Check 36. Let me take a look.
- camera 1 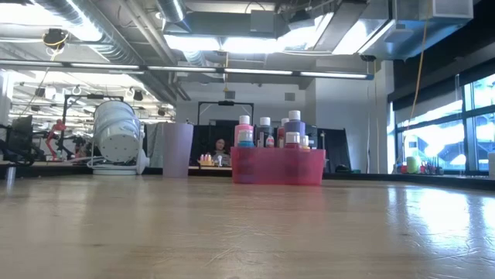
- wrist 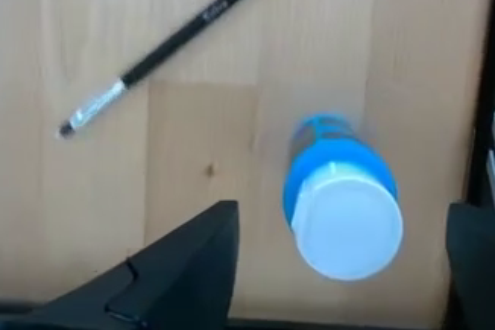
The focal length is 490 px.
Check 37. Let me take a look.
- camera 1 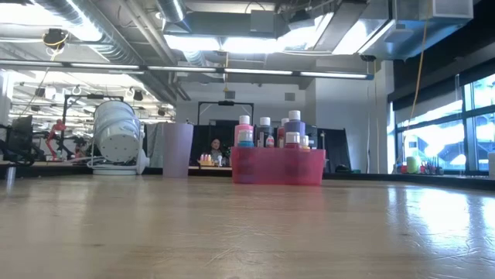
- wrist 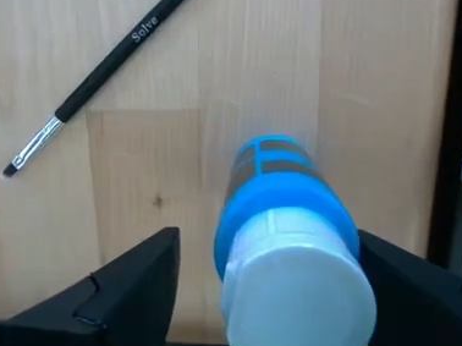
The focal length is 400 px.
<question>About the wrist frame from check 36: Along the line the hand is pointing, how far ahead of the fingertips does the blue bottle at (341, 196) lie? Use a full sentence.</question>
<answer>Projected onto the approach axis, the distance from the fingertips to the blue bottle at (341, 196) comes to 1.1 cm.</answer>
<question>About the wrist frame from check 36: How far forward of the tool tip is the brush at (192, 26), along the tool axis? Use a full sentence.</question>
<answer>Measured along the approach axis, the fingertips are short of the brush at (192, 26) by 11.1 cm.</answer>
